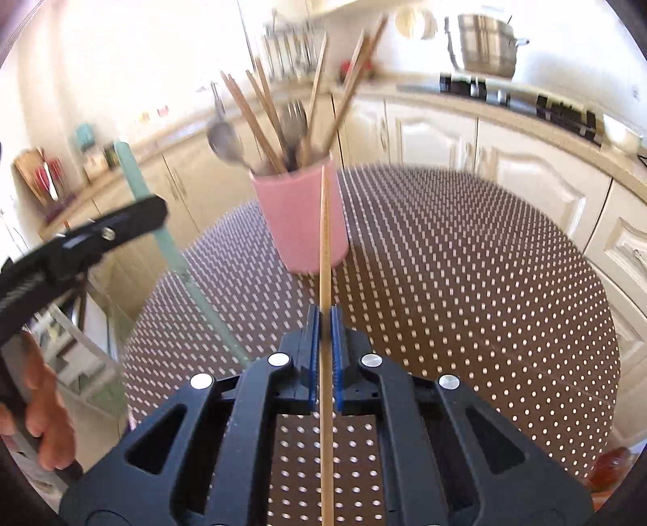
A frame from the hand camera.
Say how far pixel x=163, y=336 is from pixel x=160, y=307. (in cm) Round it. Around 5 centimetres
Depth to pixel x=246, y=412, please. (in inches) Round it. Around 2 inches
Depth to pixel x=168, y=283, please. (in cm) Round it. Around 30 centimetres
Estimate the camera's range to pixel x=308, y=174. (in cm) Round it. Around 21 centimetres
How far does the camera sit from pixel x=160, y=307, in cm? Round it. Around 26 centimetres
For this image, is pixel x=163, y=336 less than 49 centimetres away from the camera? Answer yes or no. Yes
